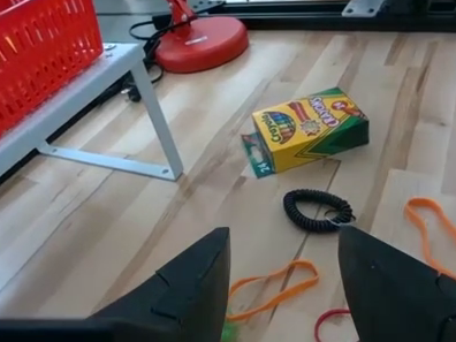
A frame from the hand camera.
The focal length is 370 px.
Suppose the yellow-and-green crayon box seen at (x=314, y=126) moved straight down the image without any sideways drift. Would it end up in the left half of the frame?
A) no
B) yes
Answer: A
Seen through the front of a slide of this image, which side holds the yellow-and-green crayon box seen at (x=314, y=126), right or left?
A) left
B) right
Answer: B
